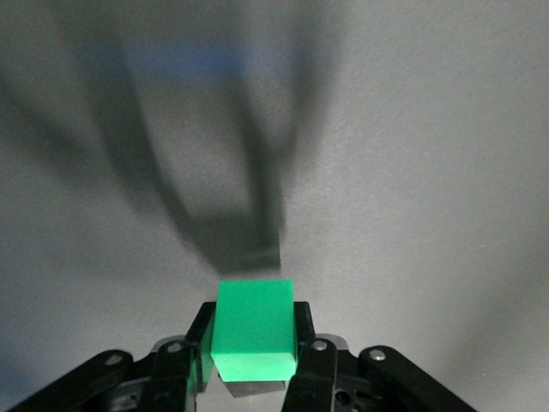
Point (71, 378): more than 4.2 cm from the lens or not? Yes
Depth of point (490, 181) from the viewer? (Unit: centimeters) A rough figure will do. About 16 cm
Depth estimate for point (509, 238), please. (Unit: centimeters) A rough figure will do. About 18 cm
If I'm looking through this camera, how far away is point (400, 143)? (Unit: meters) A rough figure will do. About 0.14 m
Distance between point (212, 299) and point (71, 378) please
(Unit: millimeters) About 99 mm
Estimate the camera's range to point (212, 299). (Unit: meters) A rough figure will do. About 0.20 m
